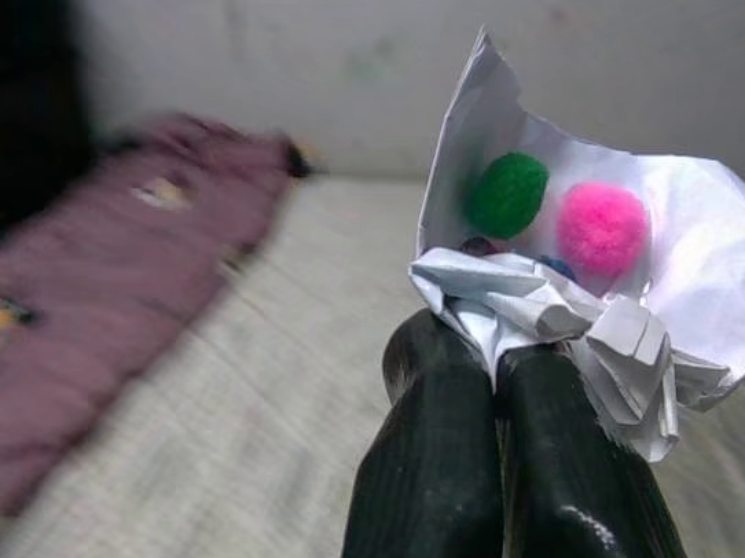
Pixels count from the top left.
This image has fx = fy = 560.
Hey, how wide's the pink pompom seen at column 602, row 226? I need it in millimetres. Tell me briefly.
The real width of the pink pompom seen at column 602, row 226 is roughly 22 mm.
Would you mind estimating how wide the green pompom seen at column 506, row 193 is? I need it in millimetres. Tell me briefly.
In reality, the green pompom seen at column 506, row 193 is 16 mm wide.
